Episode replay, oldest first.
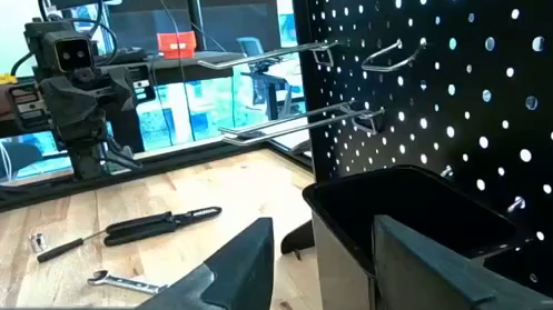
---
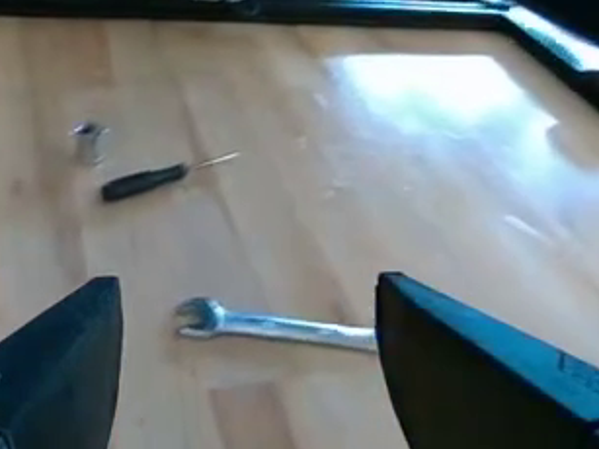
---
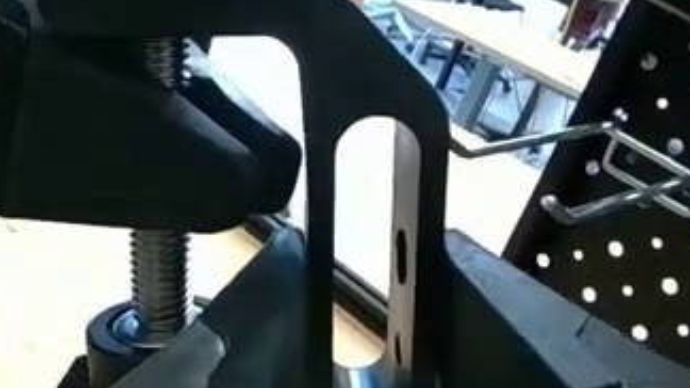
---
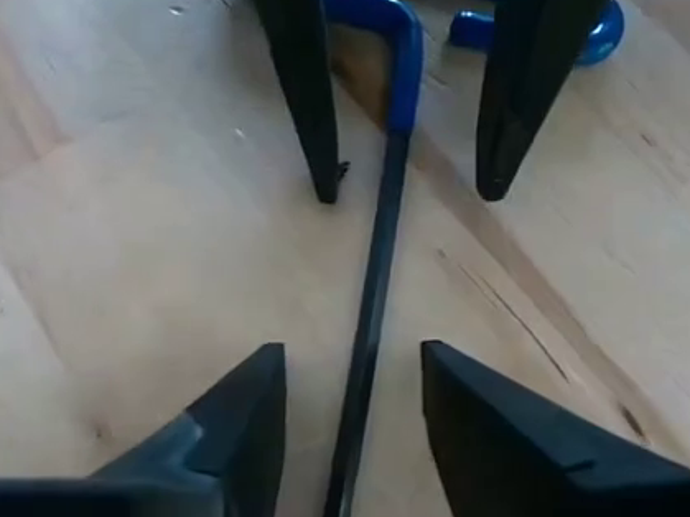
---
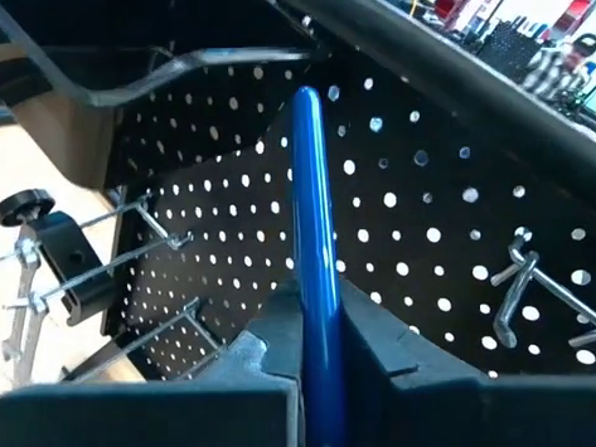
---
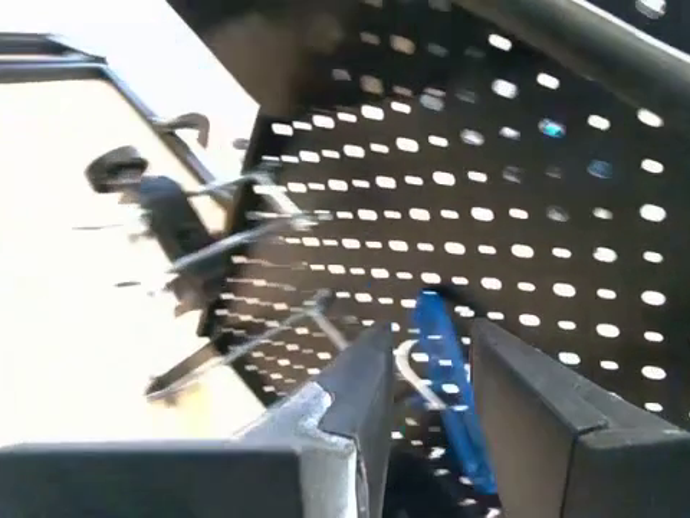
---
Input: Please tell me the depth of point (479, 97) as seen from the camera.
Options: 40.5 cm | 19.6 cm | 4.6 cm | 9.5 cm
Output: 19.6 cm
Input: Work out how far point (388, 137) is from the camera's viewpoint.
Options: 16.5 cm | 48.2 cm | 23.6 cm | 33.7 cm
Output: 23.6 cm
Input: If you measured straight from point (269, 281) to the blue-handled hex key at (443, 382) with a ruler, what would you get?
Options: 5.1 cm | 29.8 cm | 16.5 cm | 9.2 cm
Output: 16.5 cm
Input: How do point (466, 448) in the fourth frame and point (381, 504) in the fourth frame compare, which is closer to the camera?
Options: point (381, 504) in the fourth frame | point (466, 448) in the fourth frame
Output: point (466, 448) in the fourth frame
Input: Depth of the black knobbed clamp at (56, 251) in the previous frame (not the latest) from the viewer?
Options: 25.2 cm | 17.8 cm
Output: 25.2 cm
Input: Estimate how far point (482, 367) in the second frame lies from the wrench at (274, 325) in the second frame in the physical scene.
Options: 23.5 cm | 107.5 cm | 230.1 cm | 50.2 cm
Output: 23.5 cm
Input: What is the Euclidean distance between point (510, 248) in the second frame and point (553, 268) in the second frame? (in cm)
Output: 2.5 cm.
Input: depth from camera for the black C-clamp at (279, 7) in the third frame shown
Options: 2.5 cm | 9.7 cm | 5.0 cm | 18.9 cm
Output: 9.7 cm
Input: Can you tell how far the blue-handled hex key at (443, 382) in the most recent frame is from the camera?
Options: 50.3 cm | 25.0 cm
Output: 25.0 cm
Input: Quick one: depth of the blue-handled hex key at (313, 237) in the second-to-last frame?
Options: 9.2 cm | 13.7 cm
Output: 9.2 cm
